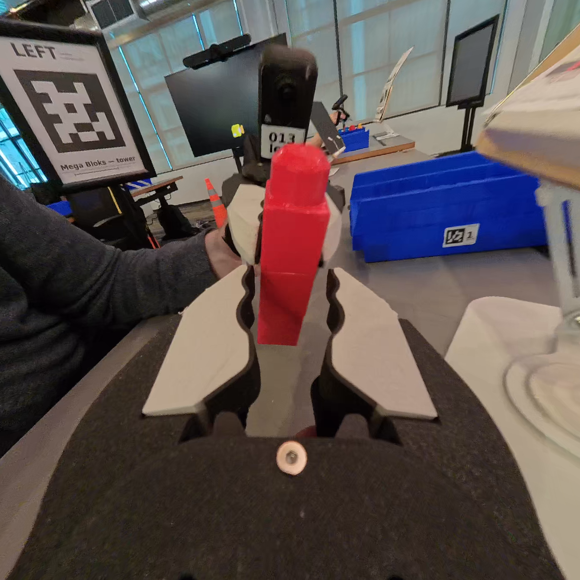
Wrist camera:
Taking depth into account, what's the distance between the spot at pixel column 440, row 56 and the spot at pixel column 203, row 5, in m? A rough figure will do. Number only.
3.7
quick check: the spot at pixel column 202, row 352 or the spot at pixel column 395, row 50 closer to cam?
spot at pixel column 202, row 352
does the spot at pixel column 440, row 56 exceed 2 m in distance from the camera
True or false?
true
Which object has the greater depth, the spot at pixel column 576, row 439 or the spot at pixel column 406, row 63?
spot at pixel column 406, row 63
